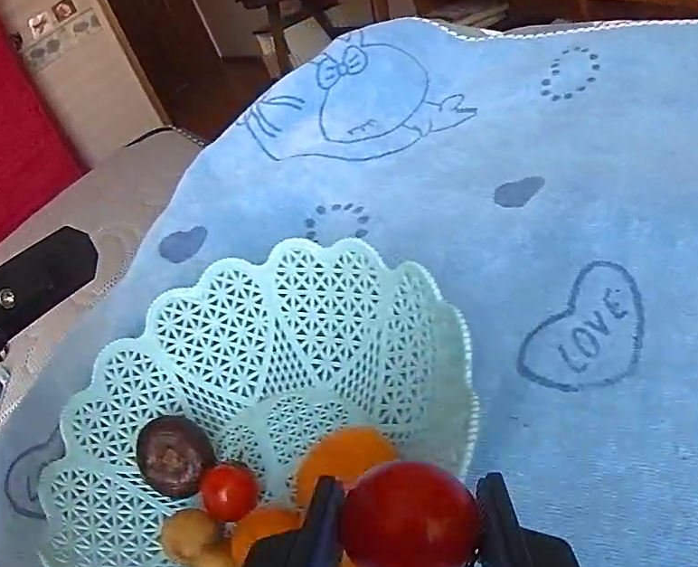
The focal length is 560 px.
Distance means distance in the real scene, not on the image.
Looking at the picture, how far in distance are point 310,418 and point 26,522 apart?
0.18 meters

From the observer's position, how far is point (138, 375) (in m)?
0.29

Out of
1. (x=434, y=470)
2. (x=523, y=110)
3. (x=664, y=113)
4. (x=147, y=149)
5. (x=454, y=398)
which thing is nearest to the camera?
(x=434, y=470)

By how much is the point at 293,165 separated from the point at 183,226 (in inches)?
3.74

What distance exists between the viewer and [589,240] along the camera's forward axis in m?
0.28

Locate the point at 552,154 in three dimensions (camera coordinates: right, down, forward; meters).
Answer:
(0.138, -0.092, 0.360)

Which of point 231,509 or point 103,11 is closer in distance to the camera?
point 231,509

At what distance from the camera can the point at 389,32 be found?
18.57 inches

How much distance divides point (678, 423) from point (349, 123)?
0.34m

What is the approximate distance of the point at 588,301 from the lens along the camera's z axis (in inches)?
10.11

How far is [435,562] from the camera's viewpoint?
93 millimetres

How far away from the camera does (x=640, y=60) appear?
39.5 centimetres

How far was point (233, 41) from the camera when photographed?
15.418 feet

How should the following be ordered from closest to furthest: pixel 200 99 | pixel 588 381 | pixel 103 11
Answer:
pixel 588 381
pixel 103 11
pixel 200 99

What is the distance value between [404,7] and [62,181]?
2212 mm

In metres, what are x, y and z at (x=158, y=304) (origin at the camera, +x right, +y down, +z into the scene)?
(-0.107, 0.010, 0.301)

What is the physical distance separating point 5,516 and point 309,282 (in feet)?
0.76

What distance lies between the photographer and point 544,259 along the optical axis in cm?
28.9

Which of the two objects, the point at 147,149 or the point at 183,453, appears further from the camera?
the point at 147,149

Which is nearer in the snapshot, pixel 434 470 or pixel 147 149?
pixel 434 470

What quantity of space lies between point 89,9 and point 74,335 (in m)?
3.60

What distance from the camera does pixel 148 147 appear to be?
2.24 meters

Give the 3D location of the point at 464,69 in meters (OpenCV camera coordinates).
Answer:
(0.102, -0.202, 0.486)
